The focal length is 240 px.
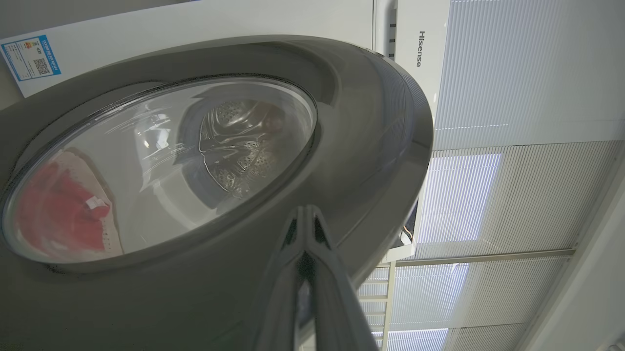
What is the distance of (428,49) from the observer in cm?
36.1

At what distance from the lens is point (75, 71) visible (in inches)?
15.14

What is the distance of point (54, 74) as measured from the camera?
1.269ft

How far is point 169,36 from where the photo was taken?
35.5cm

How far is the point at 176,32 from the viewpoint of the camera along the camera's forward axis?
352mm

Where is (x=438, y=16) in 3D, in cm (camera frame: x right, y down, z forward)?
(18.5, -22.7, 34.1)

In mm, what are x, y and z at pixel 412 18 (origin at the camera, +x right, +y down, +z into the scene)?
(147, -222, 341)

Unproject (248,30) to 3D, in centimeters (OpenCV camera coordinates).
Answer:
(-9.3, -20.8, 35.1)

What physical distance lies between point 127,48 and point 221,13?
6.53 inches

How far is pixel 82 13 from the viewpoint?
0.343 m

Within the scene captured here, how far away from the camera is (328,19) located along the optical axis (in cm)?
34.1

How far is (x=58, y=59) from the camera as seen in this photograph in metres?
0.374

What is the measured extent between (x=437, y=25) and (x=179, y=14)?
380 millimetres

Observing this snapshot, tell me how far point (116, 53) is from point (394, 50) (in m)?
0.439

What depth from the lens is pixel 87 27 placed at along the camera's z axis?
351 millimetres
